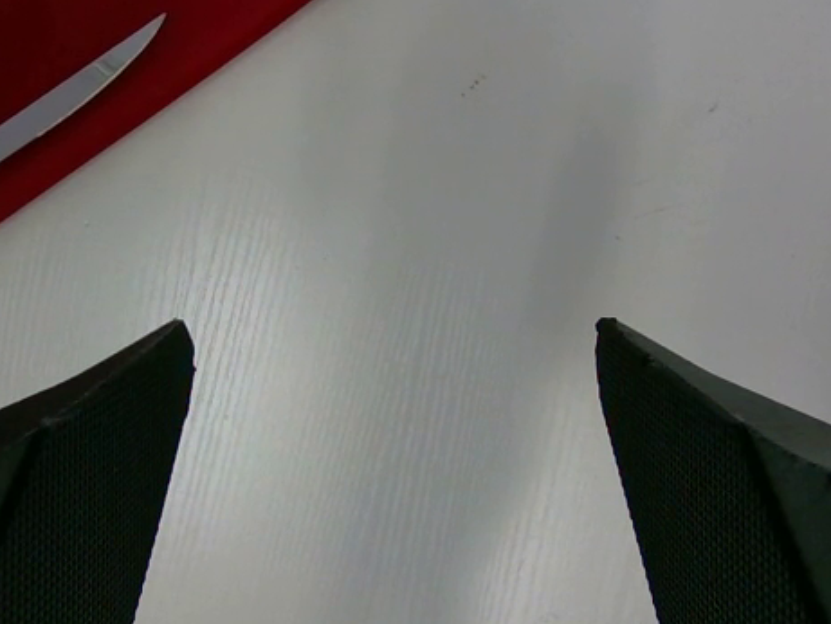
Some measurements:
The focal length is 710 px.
[request] How distant is the knife seen at (x=62, y=110) from the gripper fingertips? Roughly is fine. Use a full sentence.
[reply] The knife seen at (x=62, y=110) lies roughly 268 mm from the fingertips.
